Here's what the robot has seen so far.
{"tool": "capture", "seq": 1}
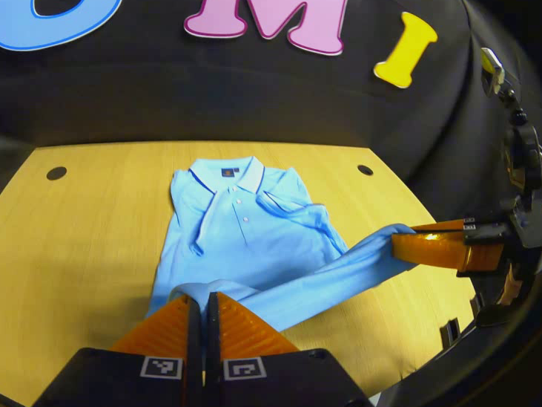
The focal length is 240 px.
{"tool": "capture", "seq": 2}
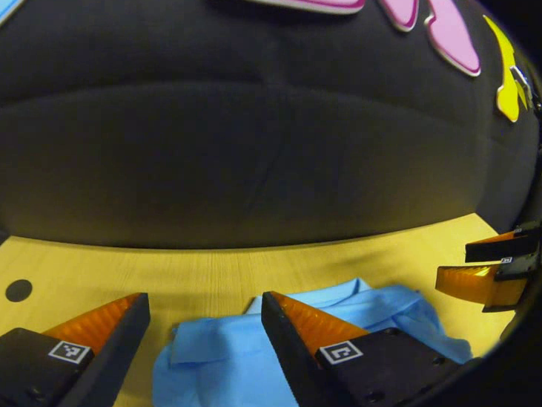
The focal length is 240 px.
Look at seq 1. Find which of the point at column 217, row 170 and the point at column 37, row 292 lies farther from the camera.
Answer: the point at column 217, row 170
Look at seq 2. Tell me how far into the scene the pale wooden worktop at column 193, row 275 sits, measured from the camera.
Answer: 266 mm from the camera.
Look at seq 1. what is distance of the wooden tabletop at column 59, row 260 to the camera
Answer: Estimated at 250 mm.
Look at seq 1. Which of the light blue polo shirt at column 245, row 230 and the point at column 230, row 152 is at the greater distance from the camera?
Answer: The point at column 230, row 152, by depth.
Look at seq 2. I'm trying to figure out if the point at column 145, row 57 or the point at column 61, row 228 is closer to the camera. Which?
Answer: the point at column 145, row 57
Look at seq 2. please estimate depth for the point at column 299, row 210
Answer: The camera is 259 mm from the point at column 299, row 210.
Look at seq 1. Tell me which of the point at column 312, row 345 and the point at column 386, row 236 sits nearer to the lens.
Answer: The point at column 386, row 236 is nearer.
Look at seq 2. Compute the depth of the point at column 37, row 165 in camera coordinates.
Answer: Its depth is about 136 mm.
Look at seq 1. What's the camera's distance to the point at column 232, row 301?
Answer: 126 mm, roughly.
